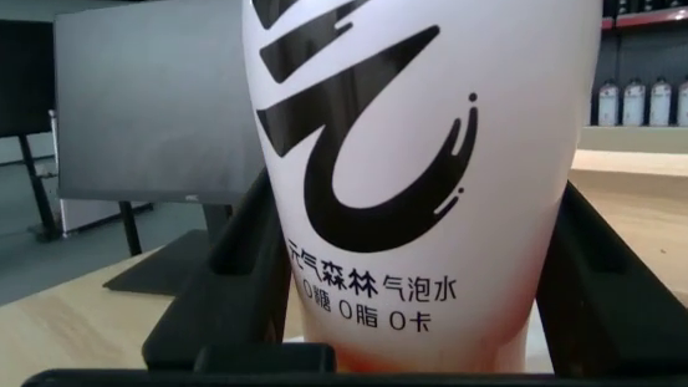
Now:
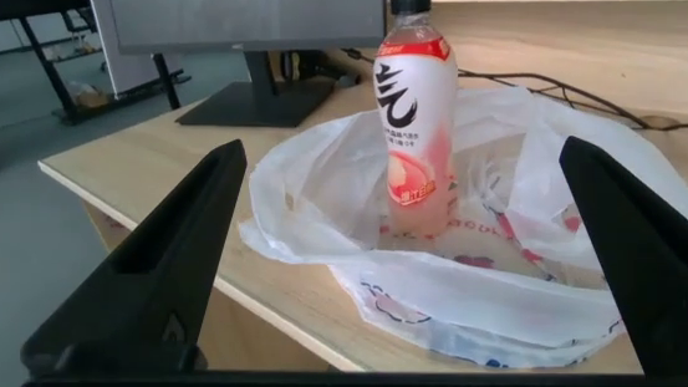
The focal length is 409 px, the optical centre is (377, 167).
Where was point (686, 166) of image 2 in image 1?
out of view
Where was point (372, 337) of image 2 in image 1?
out of view
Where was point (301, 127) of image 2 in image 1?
hidden
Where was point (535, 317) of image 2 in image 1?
out of view
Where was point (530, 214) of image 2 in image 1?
out of view
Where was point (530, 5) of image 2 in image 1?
hidden
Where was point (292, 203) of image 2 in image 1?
out of view
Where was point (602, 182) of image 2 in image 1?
on the gripper
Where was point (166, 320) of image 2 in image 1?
on the gripper
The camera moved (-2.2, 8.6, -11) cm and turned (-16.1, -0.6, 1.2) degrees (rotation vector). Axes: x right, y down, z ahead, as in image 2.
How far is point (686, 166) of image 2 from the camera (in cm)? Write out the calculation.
Same point in image 1: out of view, so can't triangulate
Depth by eye ≈ 43.6 cm
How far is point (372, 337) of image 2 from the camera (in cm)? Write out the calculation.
Same point in image 1: out of view, so can't triangulate
Depth by eye ≈ 29.1 cm
